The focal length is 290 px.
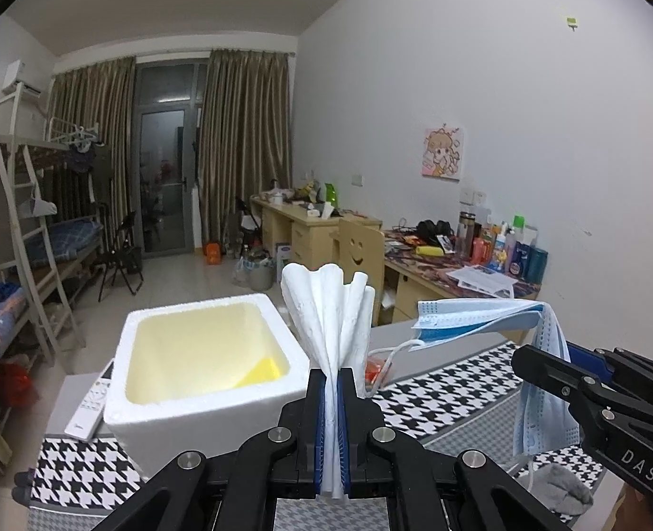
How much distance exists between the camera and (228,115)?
10.465ft

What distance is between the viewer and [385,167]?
199.8 cm

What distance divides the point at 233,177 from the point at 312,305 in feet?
12.133

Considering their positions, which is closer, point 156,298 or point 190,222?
point 156,298

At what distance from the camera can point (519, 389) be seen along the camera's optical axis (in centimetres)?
41.1

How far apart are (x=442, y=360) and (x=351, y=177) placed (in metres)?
2.154

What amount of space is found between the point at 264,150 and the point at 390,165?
85.59 inches

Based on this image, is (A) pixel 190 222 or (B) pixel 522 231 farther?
(A) pixel 190 222

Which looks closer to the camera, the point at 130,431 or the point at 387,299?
the point at 130,431

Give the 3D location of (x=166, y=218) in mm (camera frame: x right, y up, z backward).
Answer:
(-2083, 675, -3400)

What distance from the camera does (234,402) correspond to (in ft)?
0.589

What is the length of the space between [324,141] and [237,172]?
129.2cm

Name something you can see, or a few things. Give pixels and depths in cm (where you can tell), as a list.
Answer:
- white foam box (204, 350): 32.1 cm
- grey sock (559, 488)
- remote (90, 402): 29.2 cm
- folded white tissue (329, 318): 12.9 cm

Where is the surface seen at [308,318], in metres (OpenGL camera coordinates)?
(-0.008, -0.024, -0.131)

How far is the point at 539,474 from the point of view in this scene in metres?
0.213

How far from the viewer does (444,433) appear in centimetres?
33.3

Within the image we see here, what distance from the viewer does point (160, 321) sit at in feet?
0.945

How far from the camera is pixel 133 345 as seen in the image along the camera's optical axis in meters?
0.227
